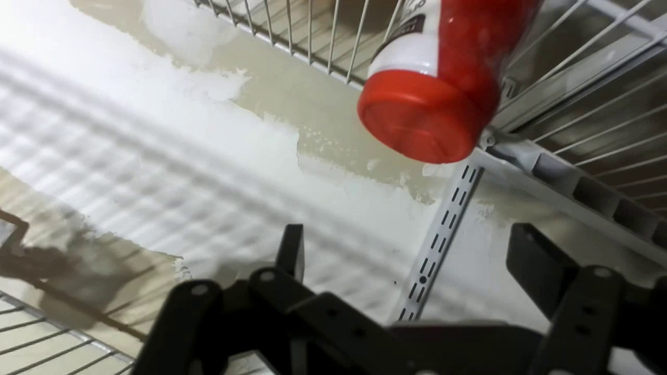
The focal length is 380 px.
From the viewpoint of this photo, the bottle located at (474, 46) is 17.0 cm away.
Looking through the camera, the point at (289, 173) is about 46.3 cm away.
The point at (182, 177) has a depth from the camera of 45.1 cm.
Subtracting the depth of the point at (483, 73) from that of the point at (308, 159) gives 29.7 cm.
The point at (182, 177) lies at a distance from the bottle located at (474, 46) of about 37.4 cm.
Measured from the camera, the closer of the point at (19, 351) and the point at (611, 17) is the point at (611, 17).
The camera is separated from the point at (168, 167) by 45.2 cm.
